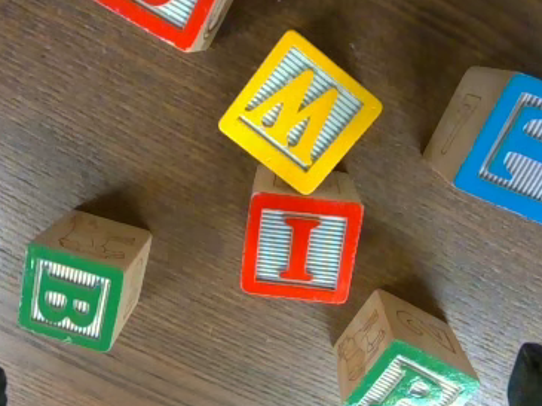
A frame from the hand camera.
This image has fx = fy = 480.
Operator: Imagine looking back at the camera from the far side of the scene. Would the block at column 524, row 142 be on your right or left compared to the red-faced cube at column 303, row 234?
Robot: Left.
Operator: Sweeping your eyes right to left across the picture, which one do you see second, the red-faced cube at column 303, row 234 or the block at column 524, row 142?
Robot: The red-faced cube.
